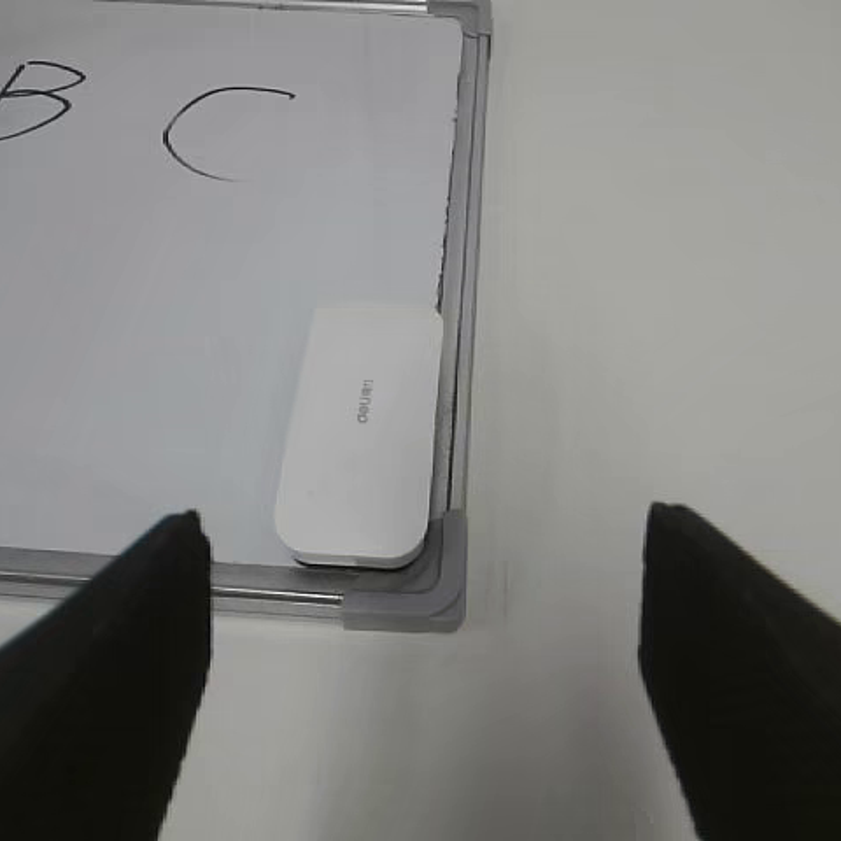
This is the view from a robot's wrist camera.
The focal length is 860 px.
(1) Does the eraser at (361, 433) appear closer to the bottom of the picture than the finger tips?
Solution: nope
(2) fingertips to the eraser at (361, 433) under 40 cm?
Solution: yep
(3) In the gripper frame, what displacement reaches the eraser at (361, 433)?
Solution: 2.4 cm to the left / 10.1 cm down / 23.7 cm forward
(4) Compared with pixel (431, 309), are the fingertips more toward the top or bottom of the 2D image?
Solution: bottom
